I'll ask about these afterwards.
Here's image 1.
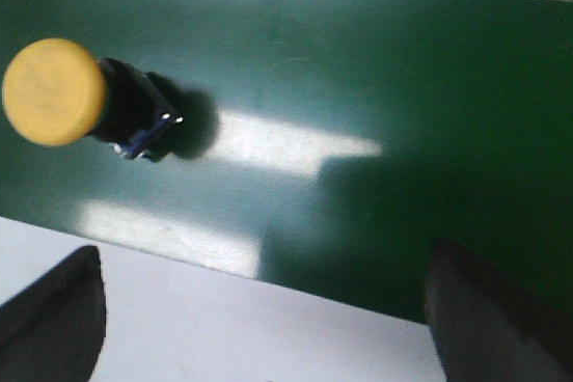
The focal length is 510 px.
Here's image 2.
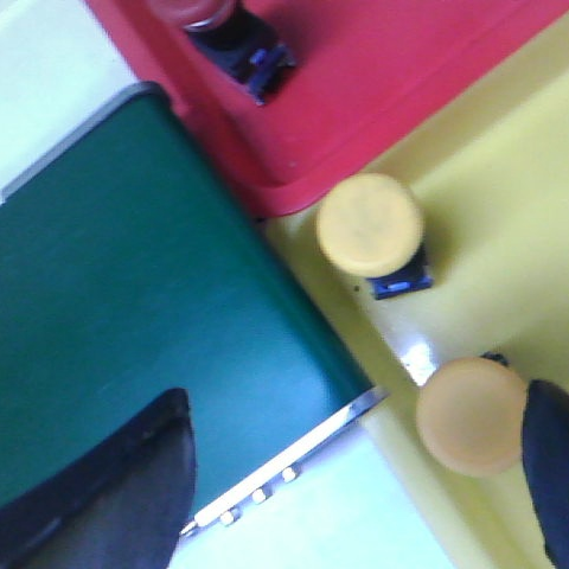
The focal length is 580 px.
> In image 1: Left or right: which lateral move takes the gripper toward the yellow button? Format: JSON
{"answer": "left"}
